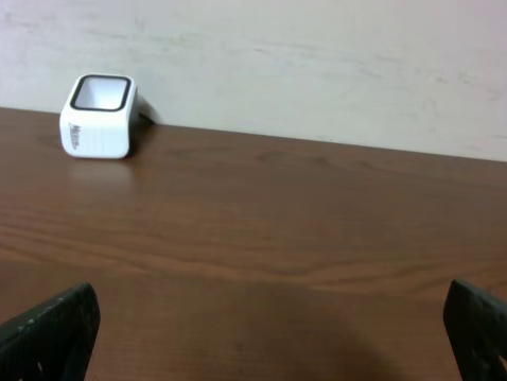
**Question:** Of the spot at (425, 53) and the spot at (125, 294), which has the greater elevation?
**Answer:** the spot at (425, 53)

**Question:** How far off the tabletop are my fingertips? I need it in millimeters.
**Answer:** 163 mm

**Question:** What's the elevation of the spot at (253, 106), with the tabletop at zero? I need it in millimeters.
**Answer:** 52 mm

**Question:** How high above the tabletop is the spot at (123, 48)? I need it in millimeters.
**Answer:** 124 mm

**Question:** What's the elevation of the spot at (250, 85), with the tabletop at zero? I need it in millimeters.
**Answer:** 87 mm

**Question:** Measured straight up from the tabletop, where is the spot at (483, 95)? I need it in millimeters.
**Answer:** 114 mm

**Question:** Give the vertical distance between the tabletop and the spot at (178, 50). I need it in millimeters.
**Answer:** 129 mm

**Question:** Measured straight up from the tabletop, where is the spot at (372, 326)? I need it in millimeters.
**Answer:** 0 mm

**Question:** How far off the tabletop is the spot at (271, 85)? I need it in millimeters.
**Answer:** 91 mm

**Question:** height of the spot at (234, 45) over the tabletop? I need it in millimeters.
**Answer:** 146 mm

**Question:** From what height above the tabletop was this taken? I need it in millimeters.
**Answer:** 242 mm

